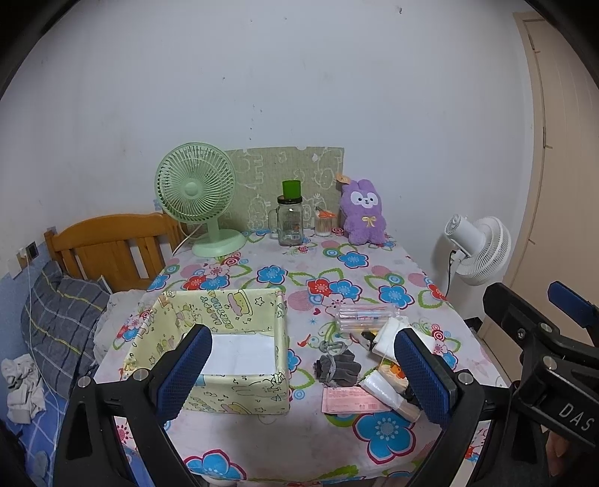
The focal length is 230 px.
far object the point at column 284, row 124 vs the point at column 337, row 220: point at column 337, row 220
far object the point at column 469, row 123 vs the point at column 489, row 312: point at column 469, row 123
far object the point at column 371, row 405 vs the point at column 407, row 133: point at column 407, row 133
the point at column 458, row 199 depth value (centimetres): 78
